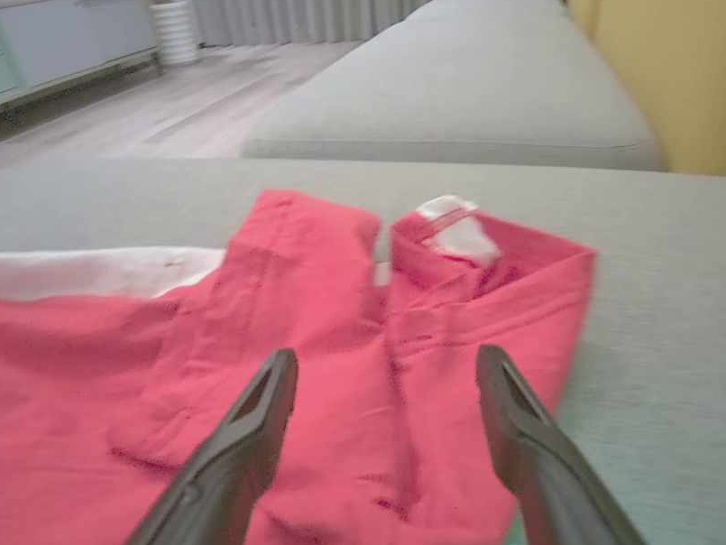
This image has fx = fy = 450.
Input: i need the depth for point [415, 232]
[millimeters]
Output: It's about 226 mm away.
Input: Which would the camera see as farther away: point [439, 147] or point [67, 133]?
Output: Point [67, 133].
Input: In this picture, how far from the camera is point [61, 115] (millimeters)?
Output: Its depth is about 2389 mm.
Input: how far away is point [103, 530] from the camera in this shot
[millimeters]
Output: I'd estimate 111 mm.
